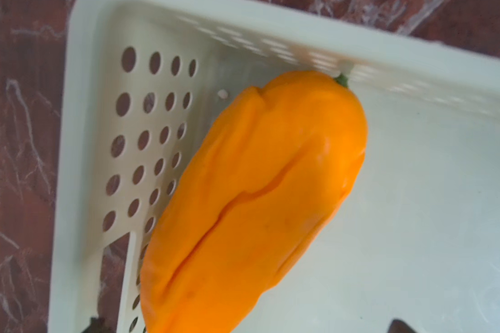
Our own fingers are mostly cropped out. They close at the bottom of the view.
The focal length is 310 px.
Would the pale green perforated basket at pixel column 498, row 142 remain out ahead of the end effector after it moves 9 cm forward? (Y/N) N.
How much should the hand move in the plane perpendicular to the gripper's axis to point right at the pale green perforated basket at pixel column 498, row 142? Move 11.2 cm to the right and 3.3 cm up.
